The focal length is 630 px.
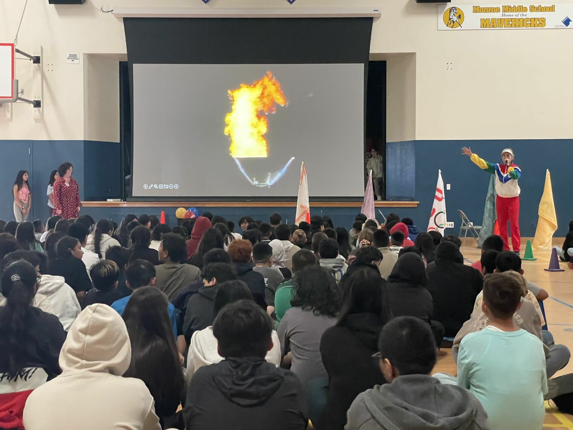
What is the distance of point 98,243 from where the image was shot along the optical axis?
5.64m

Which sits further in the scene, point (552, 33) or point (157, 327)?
point (552, 33)

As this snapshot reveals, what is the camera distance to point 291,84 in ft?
39.0

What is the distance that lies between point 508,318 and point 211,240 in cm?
277

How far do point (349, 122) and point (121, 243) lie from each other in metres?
6.44

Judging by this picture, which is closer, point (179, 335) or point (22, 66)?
point (179, 335)

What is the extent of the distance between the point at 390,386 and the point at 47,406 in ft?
3.35

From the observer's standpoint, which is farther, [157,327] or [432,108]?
[432,108]

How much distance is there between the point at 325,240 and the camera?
4746mm

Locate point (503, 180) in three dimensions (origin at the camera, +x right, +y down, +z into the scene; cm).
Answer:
(327, -51, 945)

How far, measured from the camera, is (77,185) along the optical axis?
1080 centimetres

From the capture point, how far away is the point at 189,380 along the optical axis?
9.25ft

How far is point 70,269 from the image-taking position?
14.2 ft

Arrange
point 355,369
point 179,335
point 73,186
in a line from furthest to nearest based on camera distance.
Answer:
point 73,186 → point 179,335 → point 355,369

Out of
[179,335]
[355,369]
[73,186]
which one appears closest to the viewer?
[355,369]

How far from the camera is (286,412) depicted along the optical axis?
1995 mm

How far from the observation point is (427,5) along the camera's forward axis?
11555 mm

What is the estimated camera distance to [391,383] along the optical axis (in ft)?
5.86

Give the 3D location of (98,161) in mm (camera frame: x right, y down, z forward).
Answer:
(-3712, -1059, 12359)

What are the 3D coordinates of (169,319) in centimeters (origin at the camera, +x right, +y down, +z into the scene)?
(-49, 44, 262)

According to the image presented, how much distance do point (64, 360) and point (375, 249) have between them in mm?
2787

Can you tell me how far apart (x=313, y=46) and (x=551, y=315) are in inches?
287

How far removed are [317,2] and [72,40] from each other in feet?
15.2
